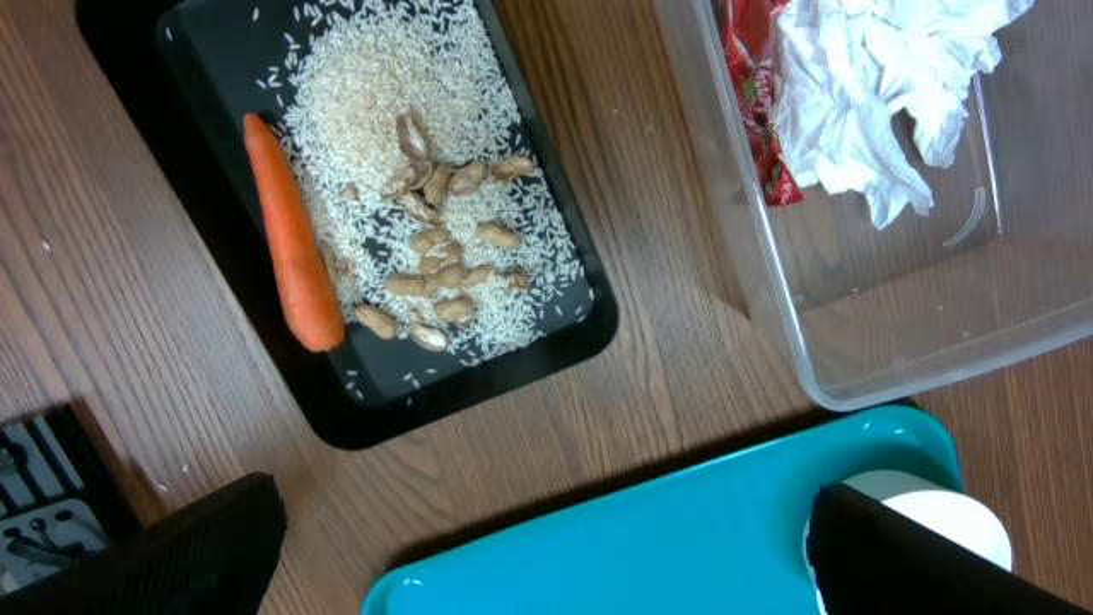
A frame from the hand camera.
- Give your best guess for how wide the carrot is. Give it in inches. Just the number.
= 0.9
- Kindly provide the distance between the carrot located at 309,299 and the black tray located at 217,43. Give it in inches. Just the number.
= 5.7
- If you measured the carrot with a tape, what would you get along its longest side? Give it in inches. Just the number.
= 5.3
